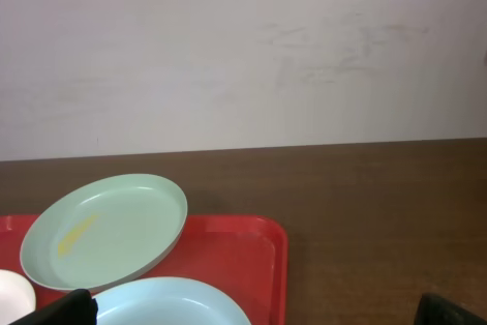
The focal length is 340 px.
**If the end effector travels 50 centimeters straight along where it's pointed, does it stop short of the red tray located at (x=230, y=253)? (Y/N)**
N.

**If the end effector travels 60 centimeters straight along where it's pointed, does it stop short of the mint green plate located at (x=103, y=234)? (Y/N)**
N.

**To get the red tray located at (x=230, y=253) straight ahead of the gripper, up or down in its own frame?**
down

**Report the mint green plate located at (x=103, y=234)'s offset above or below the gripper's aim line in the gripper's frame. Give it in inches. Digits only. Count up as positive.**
-5.9

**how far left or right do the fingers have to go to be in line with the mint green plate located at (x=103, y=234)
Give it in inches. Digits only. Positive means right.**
-7.2

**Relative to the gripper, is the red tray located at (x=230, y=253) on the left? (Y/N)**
Y.

